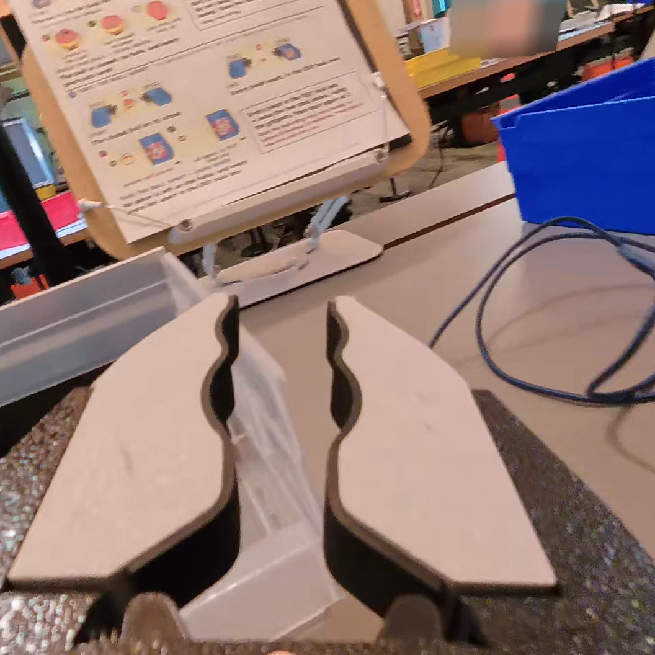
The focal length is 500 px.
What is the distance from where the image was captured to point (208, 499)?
70mm

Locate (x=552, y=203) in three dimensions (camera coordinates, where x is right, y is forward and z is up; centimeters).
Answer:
(20.0, 47.4, 11.0)

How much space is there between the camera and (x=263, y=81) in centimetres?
46.9

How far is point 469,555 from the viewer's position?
0.066m

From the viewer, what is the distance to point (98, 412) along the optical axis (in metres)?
0.084

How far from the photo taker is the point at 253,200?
17.03 inches

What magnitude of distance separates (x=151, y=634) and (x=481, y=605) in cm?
3.9

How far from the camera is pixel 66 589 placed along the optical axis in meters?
0.058

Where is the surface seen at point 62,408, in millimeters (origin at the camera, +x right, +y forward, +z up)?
(-47, 84, -15)

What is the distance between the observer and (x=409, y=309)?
1.334 ft

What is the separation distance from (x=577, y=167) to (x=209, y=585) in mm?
453

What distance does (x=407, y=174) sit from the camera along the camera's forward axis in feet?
14.902

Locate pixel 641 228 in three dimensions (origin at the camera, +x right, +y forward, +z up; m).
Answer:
(0.242, 0.417, 0.076)

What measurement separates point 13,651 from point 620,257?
43.2cm

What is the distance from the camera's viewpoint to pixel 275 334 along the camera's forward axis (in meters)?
0.435
